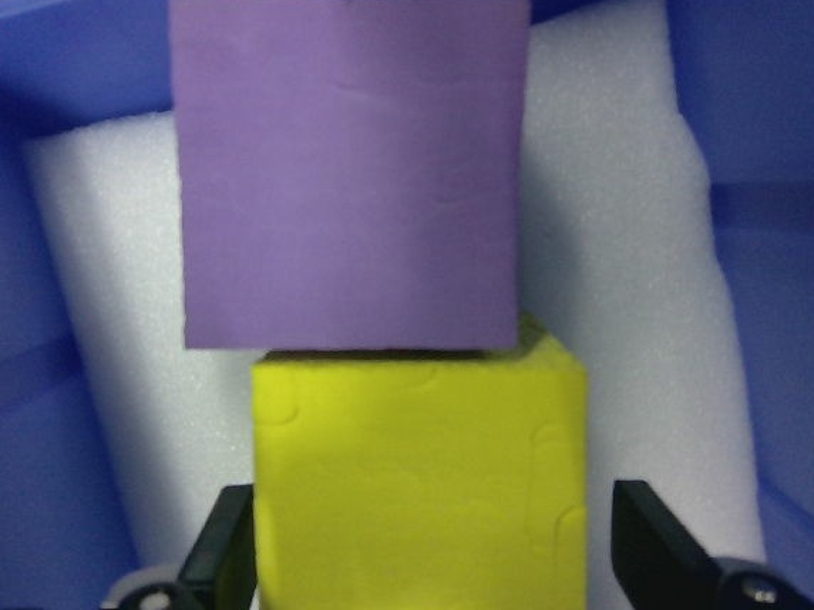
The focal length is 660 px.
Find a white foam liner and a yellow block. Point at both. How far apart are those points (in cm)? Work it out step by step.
White foam liner: pixel (106, 296), depth ≈ 17.2 cm
Yellow block: pixel (420, 475), depth ≈ 11.8 cm
Difference across the image ≈ 8.4 cm
Depth difference = 17.2 − 11.8 = 5.4 cm
Total distance = √(difference across the image² + depth difference²) = √(8.4² + 5.4²) = 10.0 cm
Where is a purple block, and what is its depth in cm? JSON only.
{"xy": [347, 169], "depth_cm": 11.3}
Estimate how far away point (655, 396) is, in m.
0.167
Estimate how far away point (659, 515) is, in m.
0.124
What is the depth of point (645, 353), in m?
0.166
